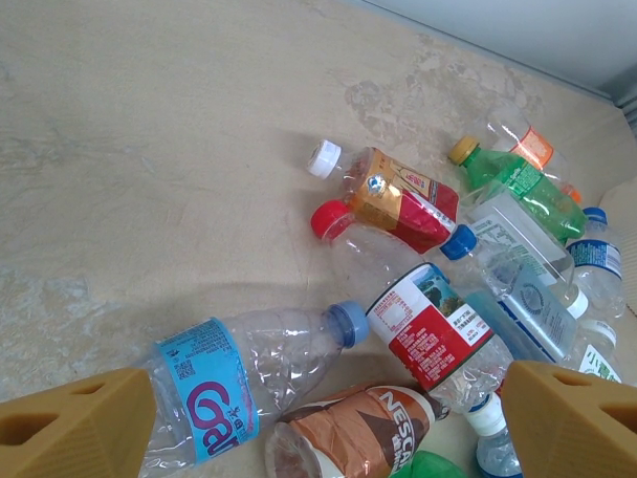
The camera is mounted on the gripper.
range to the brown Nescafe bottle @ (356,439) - 23 cm
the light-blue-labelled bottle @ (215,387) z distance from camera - 21 cm
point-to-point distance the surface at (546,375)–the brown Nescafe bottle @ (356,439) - 18 cm
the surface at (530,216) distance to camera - 39 cm
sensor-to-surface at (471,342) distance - 26 cm
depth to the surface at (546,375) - 8 cm
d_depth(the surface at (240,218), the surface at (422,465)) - 5 cm
